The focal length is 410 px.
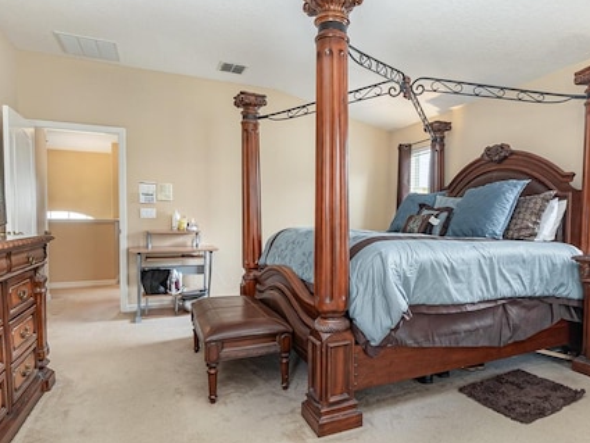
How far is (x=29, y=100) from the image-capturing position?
476 cm

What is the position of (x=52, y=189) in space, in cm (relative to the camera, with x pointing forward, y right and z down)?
(727, -392, -51)

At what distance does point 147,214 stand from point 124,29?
79.3 inches

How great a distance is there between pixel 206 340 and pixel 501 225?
2443mm

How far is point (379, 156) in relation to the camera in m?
6.12

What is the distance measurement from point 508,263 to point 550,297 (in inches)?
19.8

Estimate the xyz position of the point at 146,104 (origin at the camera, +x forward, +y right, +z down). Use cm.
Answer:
(510, -170, -136)

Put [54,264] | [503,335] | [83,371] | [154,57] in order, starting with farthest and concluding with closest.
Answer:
1. [54,264]
2. [154,57]
3. [83,371]
4. [503,335]

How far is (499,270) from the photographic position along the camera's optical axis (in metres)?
2.48

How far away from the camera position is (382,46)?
355 centimetres

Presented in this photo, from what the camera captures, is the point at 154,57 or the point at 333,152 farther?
the point at 154,57

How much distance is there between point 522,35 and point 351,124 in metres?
2.98

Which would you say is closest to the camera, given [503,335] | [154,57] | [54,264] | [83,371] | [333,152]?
[333,152]

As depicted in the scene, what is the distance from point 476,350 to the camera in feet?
8.16

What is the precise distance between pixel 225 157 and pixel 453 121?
2.86 metres

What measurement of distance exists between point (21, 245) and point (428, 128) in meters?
3.73

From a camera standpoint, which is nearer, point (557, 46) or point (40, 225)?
point (557, 46)

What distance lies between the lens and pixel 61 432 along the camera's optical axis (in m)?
2.20

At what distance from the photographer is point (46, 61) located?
188 inches

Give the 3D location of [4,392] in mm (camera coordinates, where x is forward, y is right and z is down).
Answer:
(2116, -1372, 823)

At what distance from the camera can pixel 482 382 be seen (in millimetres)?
2561

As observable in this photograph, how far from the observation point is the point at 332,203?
207 cm

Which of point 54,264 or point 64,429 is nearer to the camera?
point 64,429
